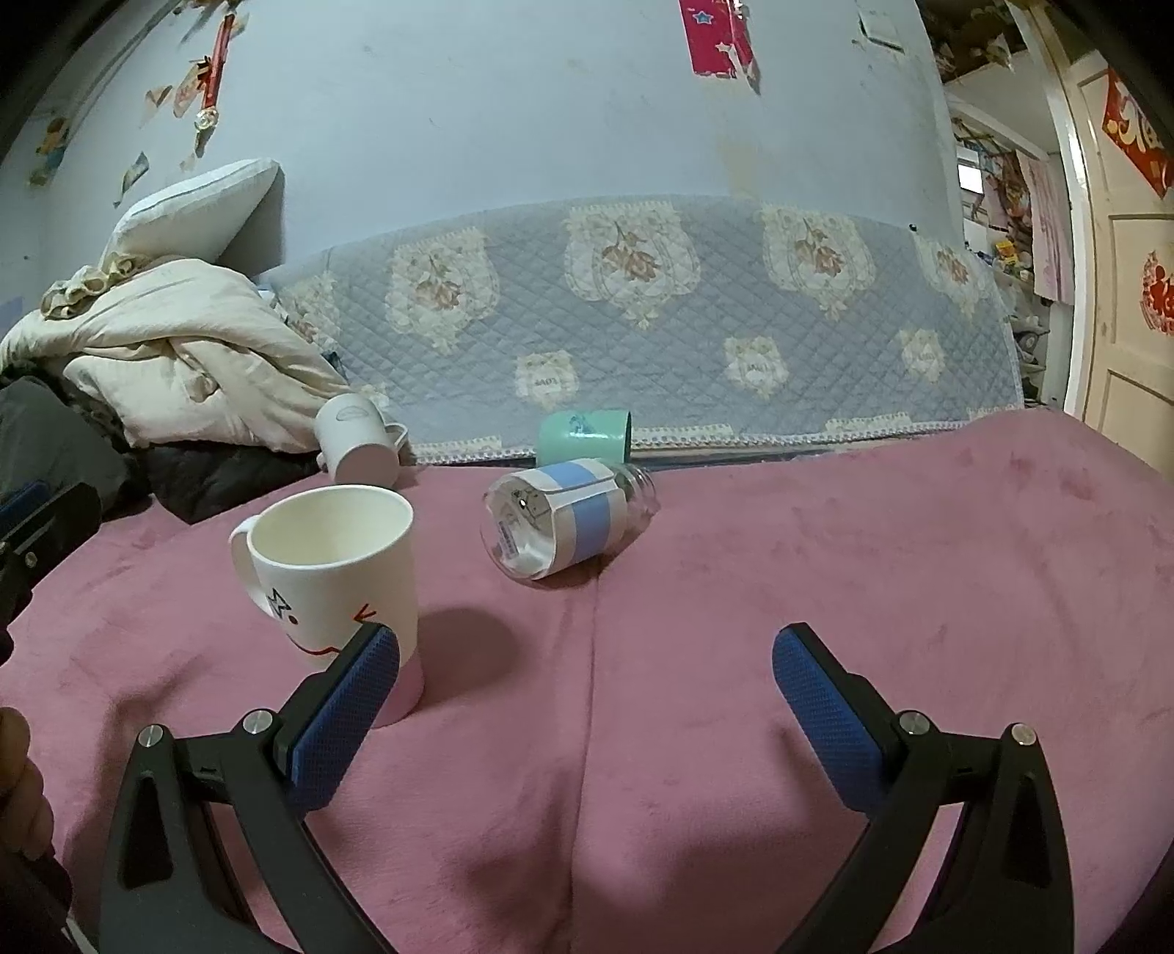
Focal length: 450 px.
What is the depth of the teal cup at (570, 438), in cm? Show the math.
Real span ≈ 9.4 cm
Opposite edges: (536, 440), (631, 435)
Span in pixels = √((631 − 536)² + (440 − 435)²) = 95 px
Distance from the camera = focal length × real span ÷ span in pixels = 450 × 9.4 ÷ 95 = 44.5 cm
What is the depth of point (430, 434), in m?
0.60
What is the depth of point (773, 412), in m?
0.57
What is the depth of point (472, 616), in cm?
28.4
